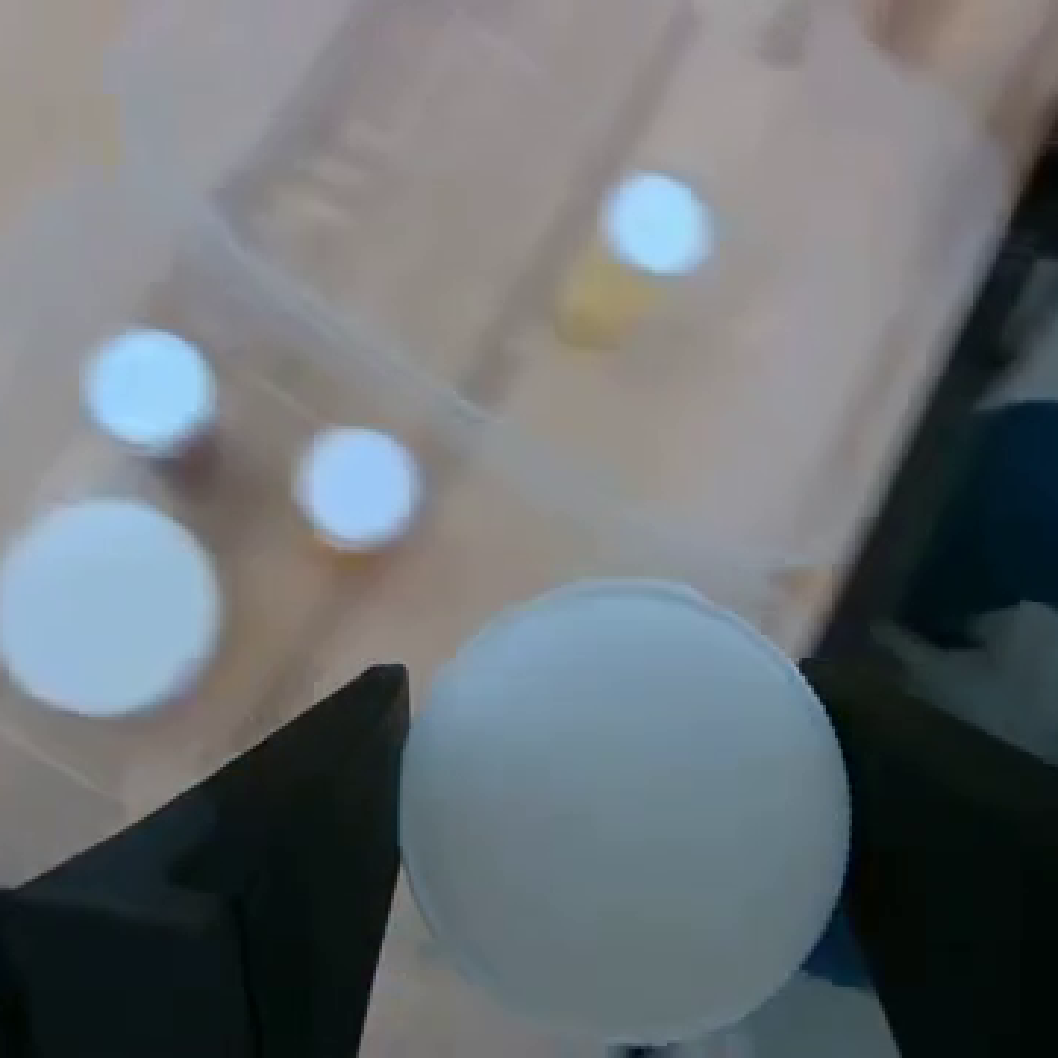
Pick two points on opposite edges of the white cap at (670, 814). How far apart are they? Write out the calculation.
Real span ~ 4.3 cm
Edge pixels: (401, 814), (850, 814)
Span in pixels = 850 - 401 = 449 px
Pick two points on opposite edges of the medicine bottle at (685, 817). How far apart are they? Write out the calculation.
Real span ~ 4.3 cm
Edge pixels: (398, 817), (850, 817)
Span in pixels = 850 - 398 = 452 px
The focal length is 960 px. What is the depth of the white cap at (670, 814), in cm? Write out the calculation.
Distance from the camera = focal length * real span / span in pixels = 960 * 4.3 / 449 = 9.2 cm
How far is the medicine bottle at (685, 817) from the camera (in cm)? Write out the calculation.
Distance from the camera = focal length * real span / span in pixels = 960 * 4.3 / 452 = 9.1 cm
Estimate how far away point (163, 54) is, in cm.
28.4
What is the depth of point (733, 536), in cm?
31.2
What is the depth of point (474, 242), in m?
0.301
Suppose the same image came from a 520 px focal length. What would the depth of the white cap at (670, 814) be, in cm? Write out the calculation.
Distance from the camera = focal length * real span / span in pixels = 520 * 4.3 / 449 = 5.0 cm
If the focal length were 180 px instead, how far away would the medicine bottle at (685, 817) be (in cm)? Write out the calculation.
Distance from the camera = focal length * real span / span in pixels = 180 * 4.3 / 452 = 1.7 cm
